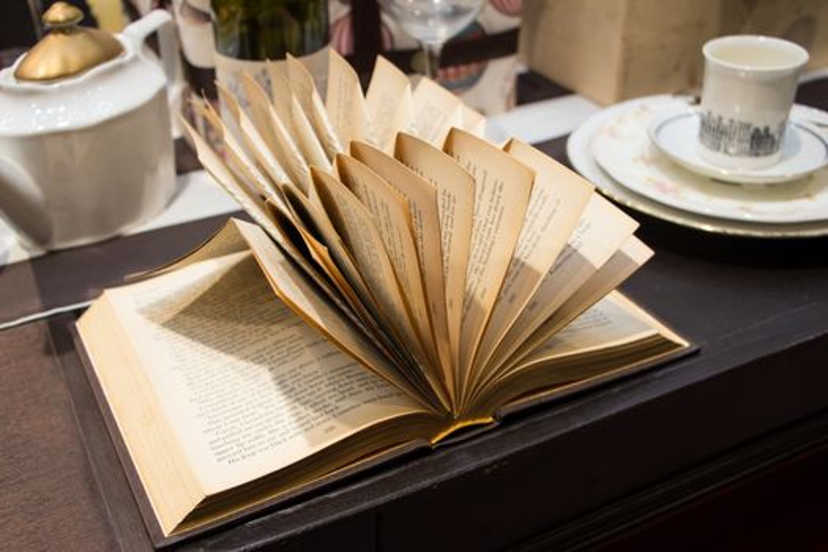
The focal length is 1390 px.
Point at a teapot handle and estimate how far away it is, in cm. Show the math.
Location: (163, 41)
Endpoints: (145, 16), (172, 98)
Span in pixels = √((172 - 145)² + (98 - 16)²) = 86 px
True span ≈ 5.5 cm
Distance = focal length · true span / span in pixels = 1390 · 5.5 / 86 = 88.9 cm
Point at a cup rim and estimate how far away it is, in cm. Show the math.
Location: (756, 40)
Endpoints: (702, 49), (809, 57)
Span in pixels = √((809 - 702)² + (57 - 49)²) = 107 px
True span ≈ 6.5 cm
Distance = focal length · true span / span in pixels = 1390 · 6.5 / 107 = 84.4 cm
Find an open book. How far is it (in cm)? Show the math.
Location: (357, 295)
Endpoints: (106, 399), (603, 201)
Span in pixels = √((603 - 106)² + (399 - 201)²) = 535 px
True span ≈ 26.3 cm
Distance = focal length · true span / span in pixels = 1390 · 26.3 / 535 = 68.3 cm
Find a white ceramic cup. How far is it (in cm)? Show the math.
Location: (748, 100)
Endpoints: (731, 167), (762, 37)
Span in pixels = √((762 - 731)² + (167 - 37)²) = 134 px
True span ≈ 8.2 cm
Distance = focal length · true span / span in pixels = 1390 · 8.2 / 134 = 85.1 cm
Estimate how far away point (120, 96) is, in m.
0.819
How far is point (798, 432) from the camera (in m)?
0.821
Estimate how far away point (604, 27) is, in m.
1.024
